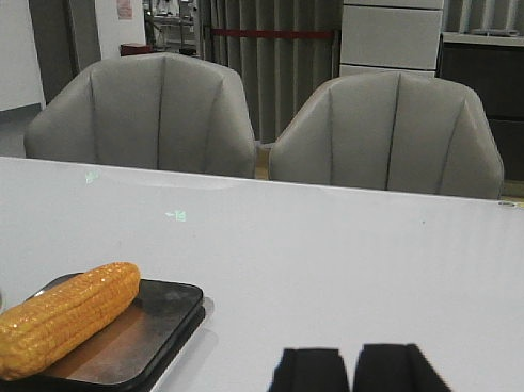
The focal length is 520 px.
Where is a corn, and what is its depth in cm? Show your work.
Location: (41, 329)
Edges: (51, 288), (79, 344)
Apparent span = √((79 - 51)² + (344 - 288)²) = 63 px
Actual span ≈ 4.5 cm
Depth = focal length · actual span / apparent span = 520 · 4.5 / 63 = 37.1 cm
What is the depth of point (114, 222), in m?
0.697
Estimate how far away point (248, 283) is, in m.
0.556
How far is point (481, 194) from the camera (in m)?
1.017
